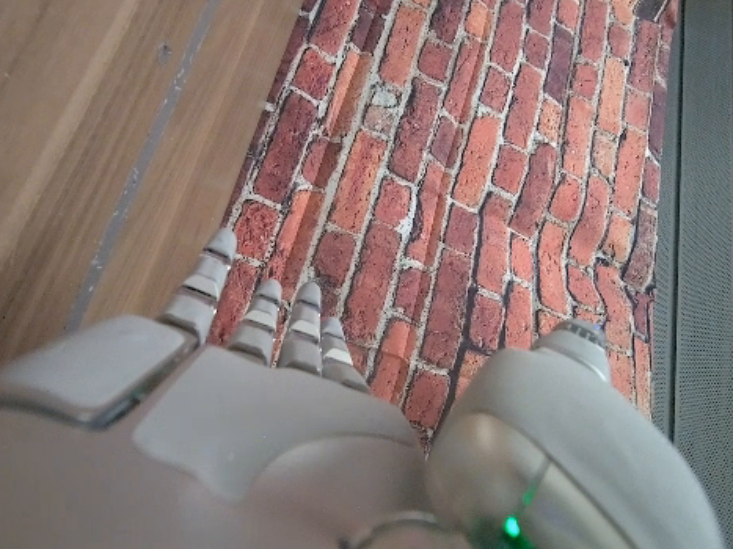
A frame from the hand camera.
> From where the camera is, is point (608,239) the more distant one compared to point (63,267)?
yes
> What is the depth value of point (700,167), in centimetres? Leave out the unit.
157.6
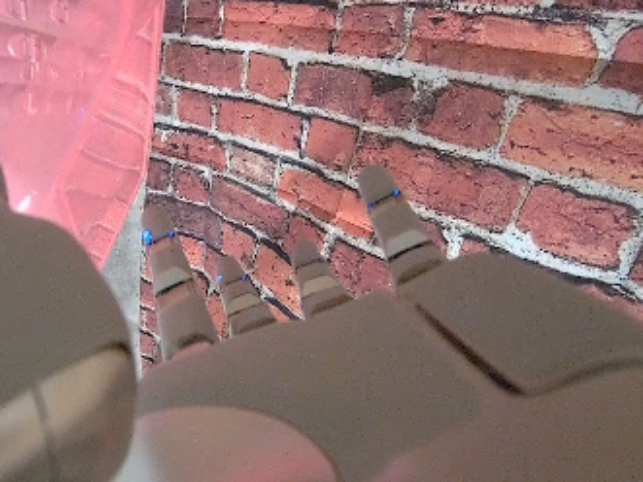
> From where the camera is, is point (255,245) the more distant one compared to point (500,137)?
yes
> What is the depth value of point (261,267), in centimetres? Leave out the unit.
74.1
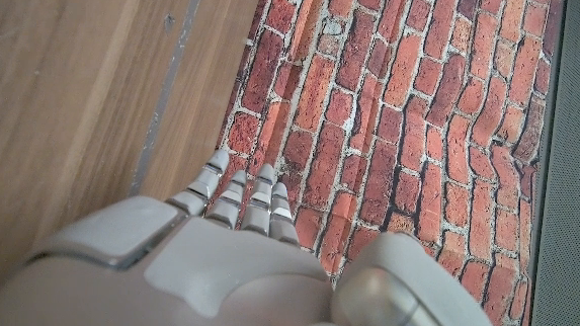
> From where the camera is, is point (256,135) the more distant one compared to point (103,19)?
yes
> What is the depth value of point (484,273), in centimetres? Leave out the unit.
53.1
